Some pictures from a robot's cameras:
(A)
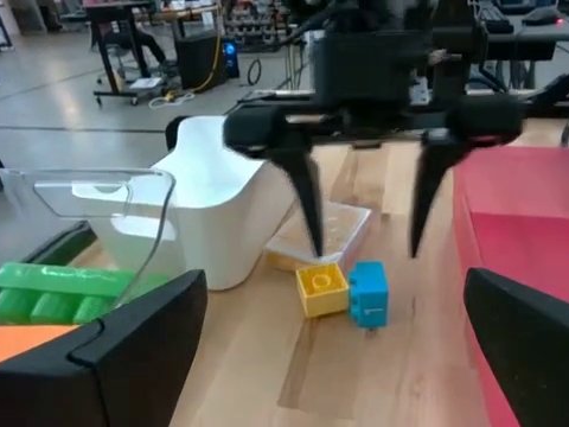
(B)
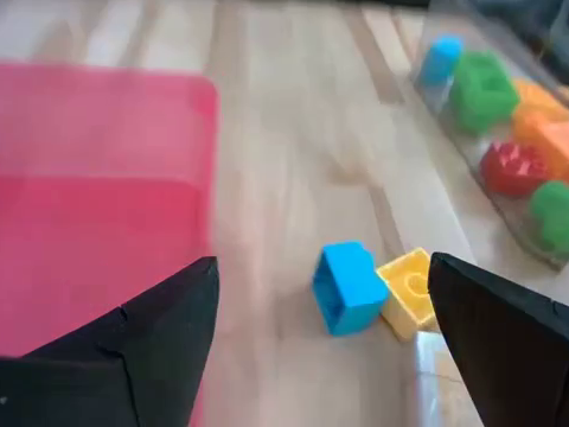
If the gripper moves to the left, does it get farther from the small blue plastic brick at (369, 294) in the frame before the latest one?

Yes

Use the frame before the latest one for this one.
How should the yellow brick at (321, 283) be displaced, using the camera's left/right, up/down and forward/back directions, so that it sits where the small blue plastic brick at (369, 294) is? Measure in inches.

right 1.2, down 0.1 and back 1.2

